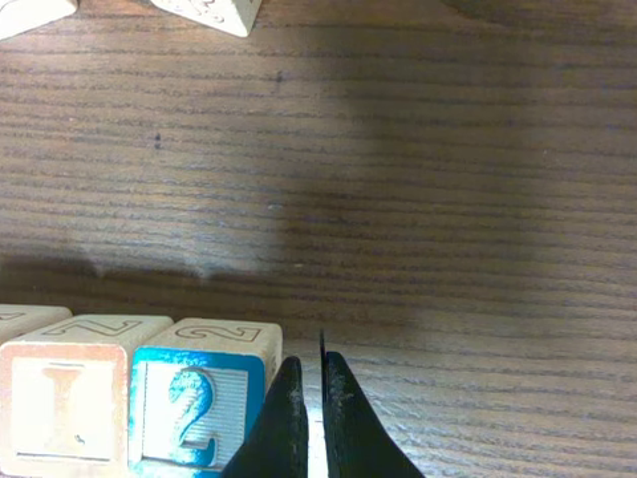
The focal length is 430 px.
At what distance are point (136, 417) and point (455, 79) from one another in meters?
0.12

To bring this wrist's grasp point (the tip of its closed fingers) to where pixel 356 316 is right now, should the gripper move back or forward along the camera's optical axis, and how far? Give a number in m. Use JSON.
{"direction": "forward", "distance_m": 0.025}

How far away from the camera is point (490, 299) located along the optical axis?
0.390ft

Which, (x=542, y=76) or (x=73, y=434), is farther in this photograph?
(x=542, y=76)

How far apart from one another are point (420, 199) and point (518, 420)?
0.217 ft

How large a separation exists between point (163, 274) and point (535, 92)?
11.4cm

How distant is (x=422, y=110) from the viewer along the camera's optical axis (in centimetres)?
11.8

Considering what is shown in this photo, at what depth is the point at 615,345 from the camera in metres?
0.12

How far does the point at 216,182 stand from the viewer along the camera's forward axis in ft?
0.40

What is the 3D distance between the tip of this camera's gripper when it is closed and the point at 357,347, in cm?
3.0

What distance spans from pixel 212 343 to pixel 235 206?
4.0 cm

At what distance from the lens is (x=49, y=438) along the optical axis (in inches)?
3.66

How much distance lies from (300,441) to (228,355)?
0.104 feet

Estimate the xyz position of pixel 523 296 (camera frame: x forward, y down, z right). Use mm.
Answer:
(119, 16, 56)

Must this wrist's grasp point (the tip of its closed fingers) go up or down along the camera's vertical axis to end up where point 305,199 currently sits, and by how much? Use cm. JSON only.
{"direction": "up", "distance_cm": 4.5}

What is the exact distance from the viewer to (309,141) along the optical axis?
0.12 meters

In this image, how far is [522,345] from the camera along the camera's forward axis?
119 mm

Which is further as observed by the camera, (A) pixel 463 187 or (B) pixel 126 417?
(A) pixel 463 187

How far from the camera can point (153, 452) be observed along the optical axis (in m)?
0.09

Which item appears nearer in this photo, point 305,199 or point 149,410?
point 149,410

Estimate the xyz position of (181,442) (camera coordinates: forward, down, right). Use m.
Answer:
(0.092, 0.044, -0.030)

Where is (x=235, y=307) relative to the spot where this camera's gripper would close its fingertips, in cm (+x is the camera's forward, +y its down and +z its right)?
(2.6, -1.5, -2.0)

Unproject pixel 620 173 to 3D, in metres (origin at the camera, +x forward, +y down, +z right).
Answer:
(0.117, -0.018, 0.081)

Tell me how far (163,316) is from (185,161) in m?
0.04

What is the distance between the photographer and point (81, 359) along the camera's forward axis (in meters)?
0.09
